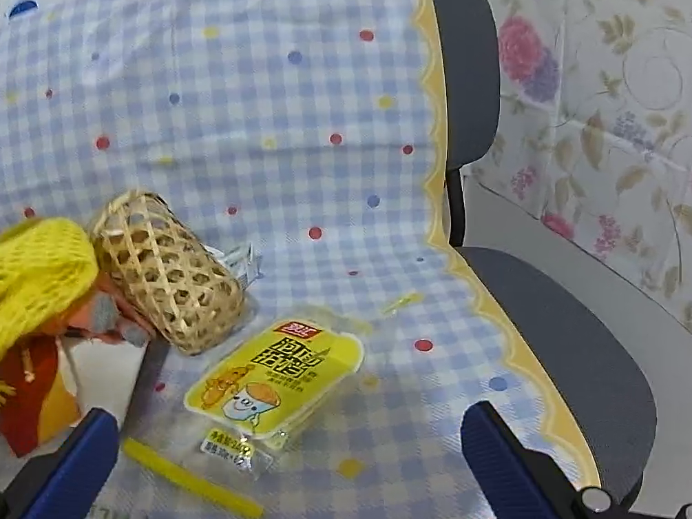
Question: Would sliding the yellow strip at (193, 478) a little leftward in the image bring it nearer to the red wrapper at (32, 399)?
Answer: yes

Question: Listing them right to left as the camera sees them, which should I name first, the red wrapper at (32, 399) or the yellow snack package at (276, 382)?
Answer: the yellow snack package

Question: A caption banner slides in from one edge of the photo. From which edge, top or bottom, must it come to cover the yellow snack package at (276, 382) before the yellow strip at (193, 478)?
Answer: top

